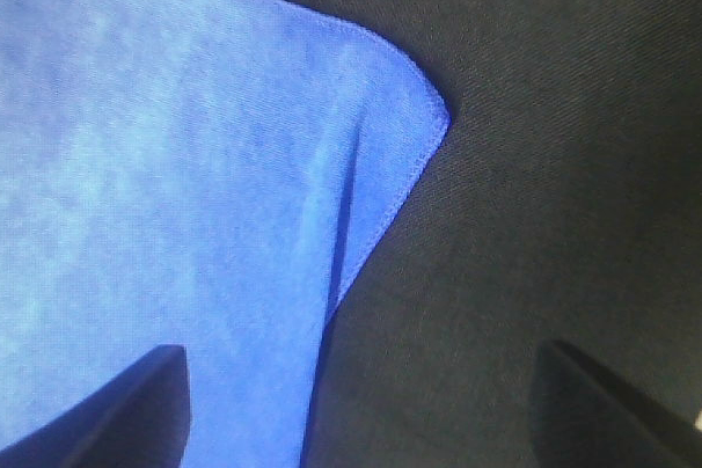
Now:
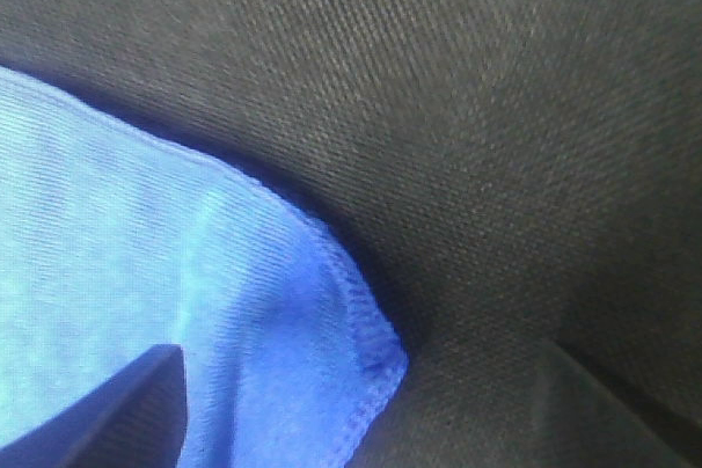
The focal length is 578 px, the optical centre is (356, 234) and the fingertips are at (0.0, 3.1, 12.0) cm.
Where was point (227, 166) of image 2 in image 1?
[359, 26]
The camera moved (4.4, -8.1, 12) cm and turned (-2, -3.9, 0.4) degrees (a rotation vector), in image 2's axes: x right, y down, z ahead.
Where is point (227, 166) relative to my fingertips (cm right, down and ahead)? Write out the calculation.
In image 1: (359, 26)
Lens distortion: small
Without the rotation = (359, 26) rotated by (2, 3.9, -0.4) degrees = (397, 2)
Disparity in x = 397 - 227 = 170 px
Pixels from centre = 397 - 356 = 41 px
Depth = (focal length * move right - pixels from centre * move ahead) / disparity = (578 * 4.4 - 41 * 12) / 170 = (2543.2 - 492) / 170 = 2051.2 / 170 = 12.1 cm
Right of the camera = (x - centre x) * depth / focal length = (227 - 356) * 12.1 / 578 = -2.7 cm
Down from the camera = (y - centre y) * depth / focal length = (166 - 234) * 12.1 / 578 = -1.4 cm
Offset = (right, down, depth) - fingertips = (-2.7, -1.4, 12.1) - (0.0, 3.1, 12.0) = (-2.7, -4.5, 0.1) cm
Between the fingers? no
